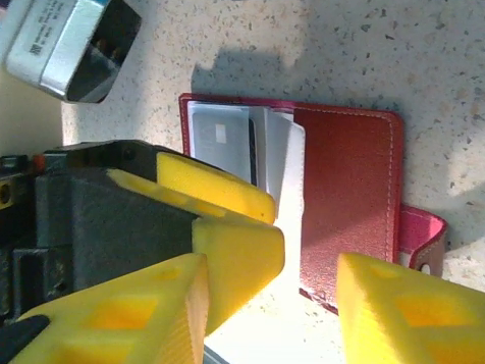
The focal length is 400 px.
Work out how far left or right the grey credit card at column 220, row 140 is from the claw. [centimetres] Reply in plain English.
To be in line with the grey credit card at column 220, row 140, the fingertips should slide 2.9 cm to the left.
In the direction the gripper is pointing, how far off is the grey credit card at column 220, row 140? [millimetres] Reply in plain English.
For the fingertips to be even with the grey credit card at column 220, row 140, the arm must advance 137 mm.
